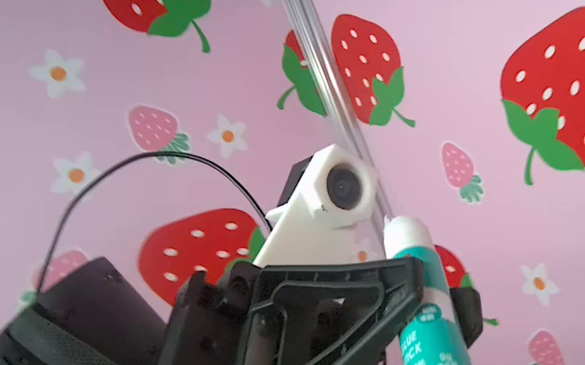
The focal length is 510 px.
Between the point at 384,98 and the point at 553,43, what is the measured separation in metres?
0.33

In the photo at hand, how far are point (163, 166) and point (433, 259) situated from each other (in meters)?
0.68

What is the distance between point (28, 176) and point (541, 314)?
0.72 m

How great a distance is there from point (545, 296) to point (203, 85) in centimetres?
60.6

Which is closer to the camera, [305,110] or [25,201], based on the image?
[25,201]

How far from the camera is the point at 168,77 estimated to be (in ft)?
2.75

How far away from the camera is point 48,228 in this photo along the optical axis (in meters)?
0.74

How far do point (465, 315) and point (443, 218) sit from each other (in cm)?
67.7

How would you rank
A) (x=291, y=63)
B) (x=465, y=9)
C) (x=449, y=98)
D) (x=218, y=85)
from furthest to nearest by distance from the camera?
(x=291, y=63), (x=218, y=85), (x=449, y=98), (x=465, y=9)

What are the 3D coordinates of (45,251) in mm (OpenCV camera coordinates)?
(-307, 84, 736)

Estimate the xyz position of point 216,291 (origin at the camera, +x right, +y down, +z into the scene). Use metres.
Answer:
(-0.030, 0.044, 0.230)

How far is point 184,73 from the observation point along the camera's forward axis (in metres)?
0.85

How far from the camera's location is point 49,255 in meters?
0.73

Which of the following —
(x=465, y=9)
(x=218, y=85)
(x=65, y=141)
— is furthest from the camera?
(x=218, y=85)

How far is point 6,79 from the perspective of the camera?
0.76 metres

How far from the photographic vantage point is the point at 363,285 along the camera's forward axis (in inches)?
7.03

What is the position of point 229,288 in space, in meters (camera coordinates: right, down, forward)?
(-0.024, 0.042, 0.226)

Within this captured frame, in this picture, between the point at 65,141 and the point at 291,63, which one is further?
the point at 291,63

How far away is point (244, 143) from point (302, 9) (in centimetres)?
25.6

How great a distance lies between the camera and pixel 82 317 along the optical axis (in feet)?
0.79

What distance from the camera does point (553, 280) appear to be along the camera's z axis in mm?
643

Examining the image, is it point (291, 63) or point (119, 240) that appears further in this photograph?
point (291, 63)

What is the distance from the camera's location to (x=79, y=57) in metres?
0.80
